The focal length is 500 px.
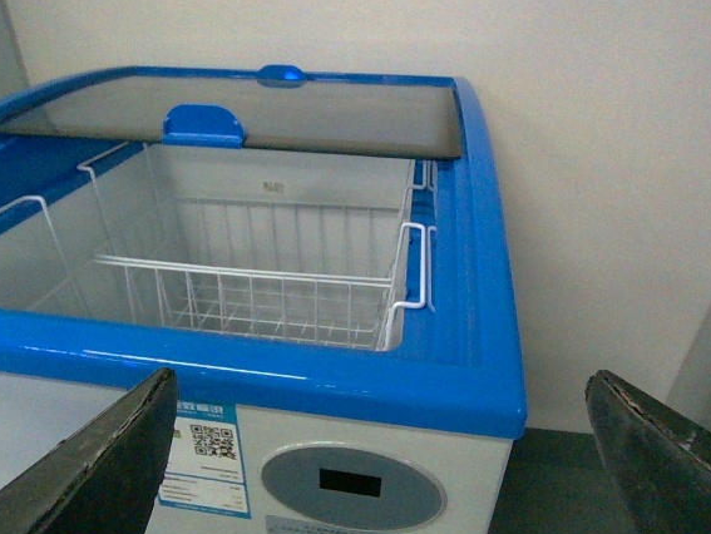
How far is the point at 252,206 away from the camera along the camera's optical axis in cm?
85.6

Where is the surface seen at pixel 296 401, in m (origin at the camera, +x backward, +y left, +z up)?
(-0.273, 0.033, -0.074)

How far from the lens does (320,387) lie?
26.5 centimetres

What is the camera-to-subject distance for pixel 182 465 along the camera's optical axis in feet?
1.061

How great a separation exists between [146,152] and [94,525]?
813 mm

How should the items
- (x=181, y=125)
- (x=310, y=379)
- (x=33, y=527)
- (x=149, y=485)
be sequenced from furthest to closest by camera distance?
(x=181, y=125) > (x=310, y=379) > (x=149, y=485) > (x=33, y=527)

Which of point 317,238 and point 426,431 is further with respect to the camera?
point 317,238

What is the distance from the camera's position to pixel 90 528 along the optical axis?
6.9 centimetres

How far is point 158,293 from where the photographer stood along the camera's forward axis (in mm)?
694

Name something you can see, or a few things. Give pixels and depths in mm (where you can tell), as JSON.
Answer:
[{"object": "white wire basket", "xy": [262, 293]}, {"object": "fridge", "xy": [488, 344], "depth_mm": 283}]

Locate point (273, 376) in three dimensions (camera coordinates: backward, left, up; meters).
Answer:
(-0.271, 0.045, -0.060)

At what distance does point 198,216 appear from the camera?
883 millimetres

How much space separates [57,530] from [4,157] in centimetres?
63.2

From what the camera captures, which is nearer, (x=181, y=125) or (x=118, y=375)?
(x=118, y=375)

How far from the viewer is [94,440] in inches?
2.92

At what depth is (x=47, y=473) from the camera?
2.66 inches

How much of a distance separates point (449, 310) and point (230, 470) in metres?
0.178

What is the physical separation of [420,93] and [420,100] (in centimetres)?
3.7
